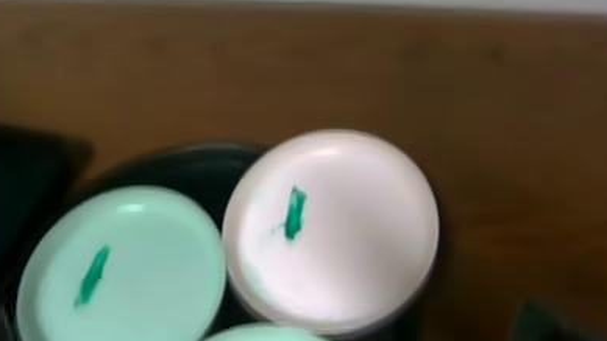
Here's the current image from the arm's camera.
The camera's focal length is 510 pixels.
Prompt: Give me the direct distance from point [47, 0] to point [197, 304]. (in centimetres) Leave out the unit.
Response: 56

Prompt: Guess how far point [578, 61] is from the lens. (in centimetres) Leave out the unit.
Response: 58

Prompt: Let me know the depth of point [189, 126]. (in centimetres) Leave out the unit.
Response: 56

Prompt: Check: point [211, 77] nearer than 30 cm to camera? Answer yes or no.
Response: No.

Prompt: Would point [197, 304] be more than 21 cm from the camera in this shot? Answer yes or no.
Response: Yes.

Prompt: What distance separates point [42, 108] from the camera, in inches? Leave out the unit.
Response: 23

